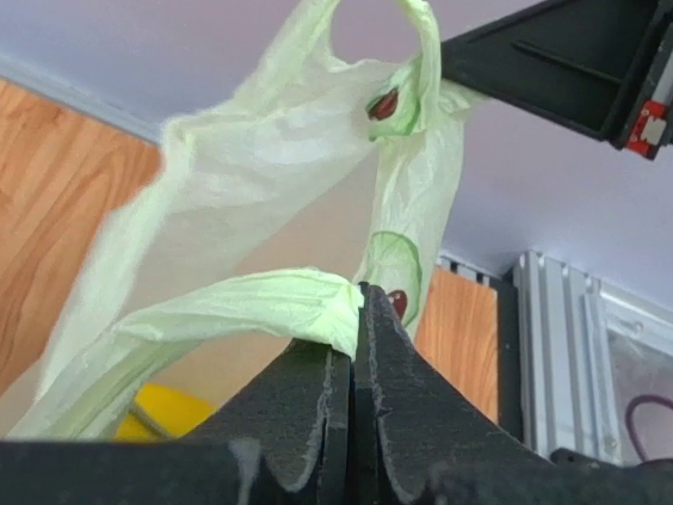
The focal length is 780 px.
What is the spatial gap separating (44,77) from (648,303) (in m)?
0.647

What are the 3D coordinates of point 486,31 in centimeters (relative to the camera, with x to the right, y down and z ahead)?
(6.0, -8.9, 30.6)

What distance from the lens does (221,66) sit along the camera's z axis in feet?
2.176

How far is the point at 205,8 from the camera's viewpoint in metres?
0.623

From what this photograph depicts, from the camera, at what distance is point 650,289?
816 millimetres

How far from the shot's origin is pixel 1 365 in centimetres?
49.4

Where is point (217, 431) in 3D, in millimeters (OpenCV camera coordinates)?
(-13, 19, 85)

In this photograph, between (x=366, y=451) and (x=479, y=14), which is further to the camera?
(x=479, y=14)

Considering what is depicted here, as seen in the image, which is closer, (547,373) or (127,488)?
(127,488)

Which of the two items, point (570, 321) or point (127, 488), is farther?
point (570, 321)

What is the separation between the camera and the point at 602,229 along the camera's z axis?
0.760 m

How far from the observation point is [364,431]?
0.088 metres

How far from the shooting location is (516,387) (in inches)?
27.56

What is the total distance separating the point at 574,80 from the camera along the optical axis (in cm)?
29.9

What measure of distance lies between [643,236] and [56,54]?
0.578 m

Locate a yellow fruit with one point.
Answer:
[155, 411]

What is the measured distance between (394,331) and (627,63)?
0.704 feet

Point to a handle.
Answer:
(264, 302)

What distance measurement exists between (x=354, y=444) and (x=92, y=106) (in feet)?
2.128
